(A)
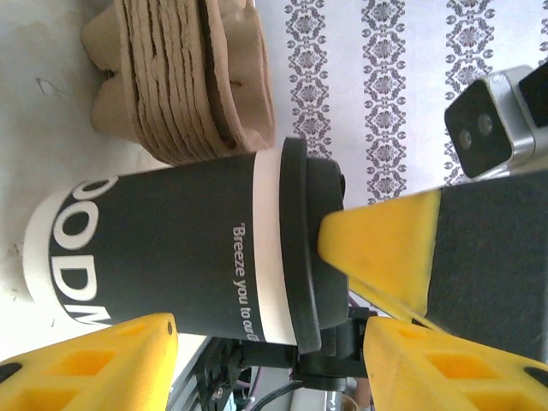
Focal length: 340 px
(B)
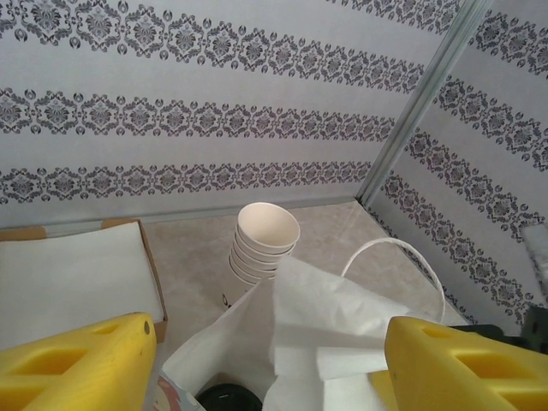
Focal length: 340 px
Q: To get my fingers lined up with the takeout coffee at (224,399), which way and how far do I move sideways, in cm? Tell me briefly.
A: 4.6 cm left or so.
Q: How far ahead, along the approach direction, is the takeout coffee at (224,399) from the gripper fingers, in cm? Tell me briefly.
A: Roughly 15.0 cm ahead of the tips.
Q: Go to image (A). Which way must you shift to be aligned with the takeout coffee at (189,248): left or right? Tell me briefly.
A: Left, judging by the image.
